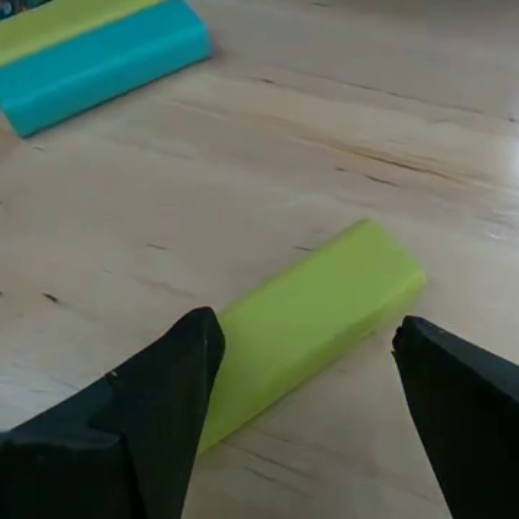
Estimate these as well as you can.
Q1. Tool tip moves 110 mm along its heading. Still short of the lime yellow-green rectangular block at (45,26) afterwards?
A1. No.

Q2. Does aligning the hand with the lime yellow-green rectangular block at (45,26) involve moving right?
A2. No.

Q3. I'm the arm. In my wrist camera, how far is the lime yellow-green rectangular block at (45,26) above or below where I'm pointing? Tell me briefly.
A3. It's 75 mm up.

